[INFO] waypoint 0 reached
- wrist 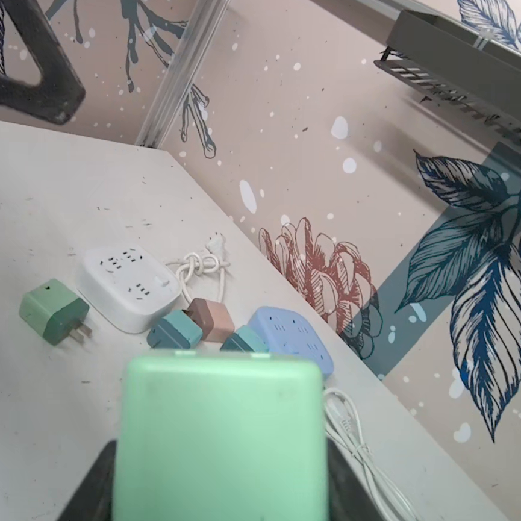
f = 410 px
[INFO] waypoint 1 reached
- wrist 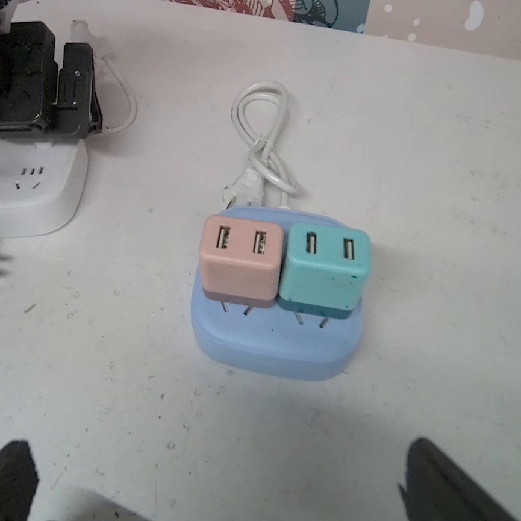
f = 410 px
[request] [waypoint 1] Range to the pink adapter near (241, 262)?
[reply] about 7.6 in
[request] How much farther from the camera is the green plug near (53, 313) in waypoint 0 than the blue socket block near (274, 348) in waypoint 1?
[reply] 5.2 in
